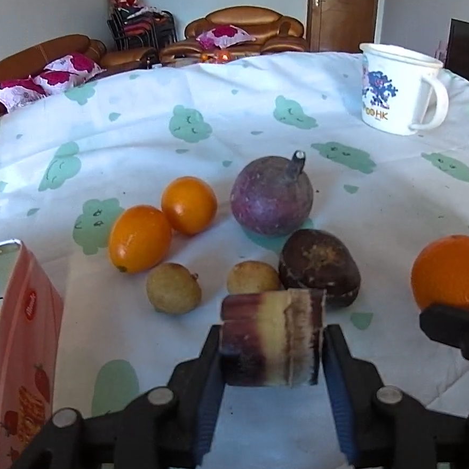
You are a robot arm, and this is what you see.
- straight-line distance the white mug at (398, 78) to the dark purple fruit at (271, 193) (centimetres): 23.5
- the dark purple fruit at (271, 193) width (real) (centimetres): 5.0
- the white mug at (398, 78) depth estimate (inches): 11.7
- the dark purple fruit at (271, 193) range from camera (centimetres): 18.0
